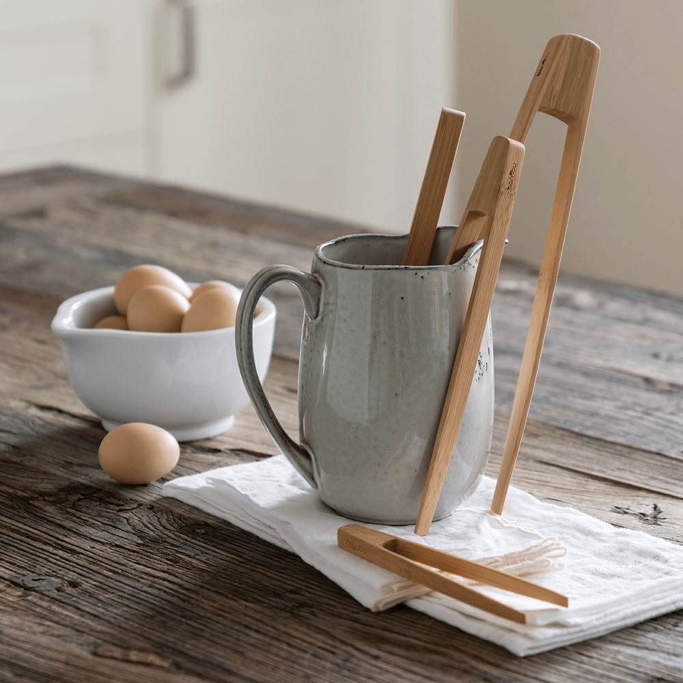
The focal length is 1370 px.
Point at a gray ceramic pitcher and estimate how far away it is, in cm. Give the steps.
Location: (377, 375)
Edge pixels: (360, 235), (393, 522)
Size in pixels = sqrt((393 - 360)^2 + (522 - 235)^2) = 289 px
Physical size: about 19.2 cm
Depth = focal length * physical size / size in pixels = 1370 * 19.2 / 289 = 91.0 cm
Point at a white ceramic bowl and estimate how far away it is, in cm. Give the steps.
Location: (156, 369)
Edge pixels: (62, 350), (263, 377)
Size in pixels = sqrt((263 - 62)^2 + (377 - 350)^2) = 203 px
Physical size: about 16.1 cm
Depth = focal length * physical size / size in pixels = 1370 * 16.1 / 203 = 108.7 cm
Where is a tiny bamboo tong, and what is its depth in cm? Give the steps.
Location: (433, 579)
Edge pixels: (337, 534), (566, 606)
Size in pixels = sqrt((566 - 337)^2 + (606 - 534)^2) = 240 px
Physical size: about 15.1 cm
Depth = focal length * physical size / size in pixels = 1370 * 15.1 / 240 = 86.2 cm
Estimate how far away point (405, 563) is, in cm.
86.2
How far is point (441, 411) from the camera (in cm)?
90.5
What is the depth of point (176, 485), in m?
1.01
